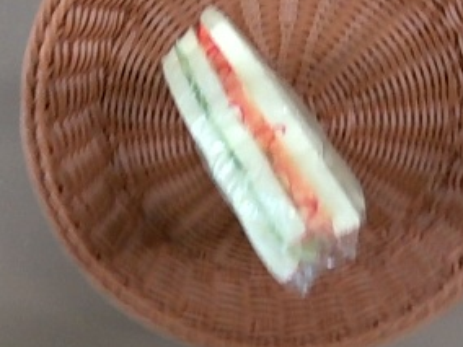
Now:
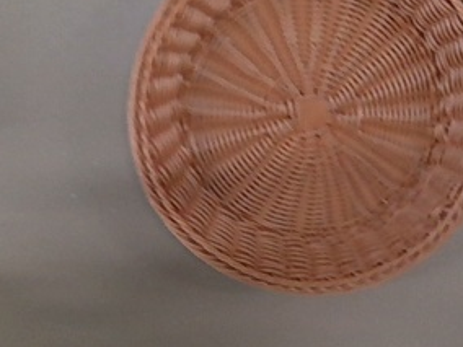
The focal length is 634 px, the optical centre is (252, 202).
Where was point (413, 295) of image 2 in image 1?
[420, 346]
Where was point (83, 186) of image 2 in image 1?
out of view
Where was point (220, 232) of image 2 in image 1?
[163, 277]
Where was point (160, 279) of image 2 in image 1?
[94, 327]
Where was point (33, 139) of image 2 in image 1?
out of view
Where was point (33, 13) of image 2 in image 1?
out of view
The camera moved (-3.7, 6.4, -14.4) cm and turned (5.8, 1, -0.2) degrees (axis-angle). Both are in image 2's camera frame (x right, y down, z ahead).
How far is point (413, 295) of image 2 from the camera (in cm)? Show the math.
Match in image 1: (420, 346)
Lens distortion: small
Corrected for the turn = (420, 346) rotated by (-5.8, -1, 0.2) degrees = (412, 415)
Parallax in y = 415 − 295 = 120 px
Pixels from centre = 415 − 202 = 213 px
Depth = (focal length × move down − pixels from centre × move ahead) / parallax = (634 × 6.4 − 213 × (-14.4)) / 120 = (4057.6 − (-3067.2)) / 120 = 7124.8 / 120 = 59.4 cm
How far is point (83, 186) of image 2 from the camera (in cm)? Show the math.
Match in image 1: out of view, so can't triangulate
Depth ≈ 56.1 cm
